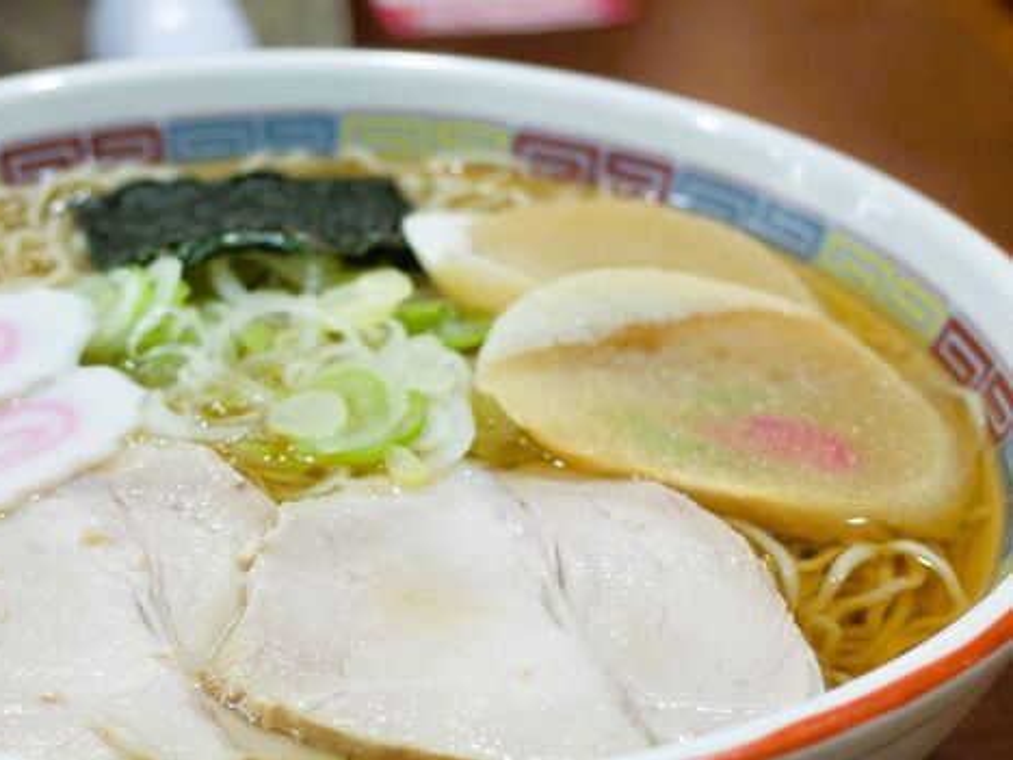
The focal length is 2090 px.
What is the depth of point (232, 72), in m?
0.35
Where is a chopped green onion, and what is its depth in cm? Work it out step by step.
Position in the image: (366, 418)
Opposite edges: (304, 451), (416, 392)
Size in pixels = sqrt((416 - 304)^2 + (451 - 392)^2) = 127 px
True size: about 1.8 cm
Distance = focal length * true size / size in pixels = 2090 * 1.8 / 127 = 29.6 cm
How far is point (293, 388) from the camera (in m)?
0.31
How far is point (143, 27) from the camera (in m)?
0.43
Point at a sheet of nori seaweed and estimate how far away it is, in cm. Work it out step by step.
Position in the image: (243, 219)
Opposite edges: (79, 219), (408, 211)
Size in pixels = sqrt((408 - 79)^2 + (219 - 211)^2) = 329 px
True size: about 5.3 cm
Distance = focal length * true size / size in pixels = 2090 * 5.3 / 329 = 33.7 cm
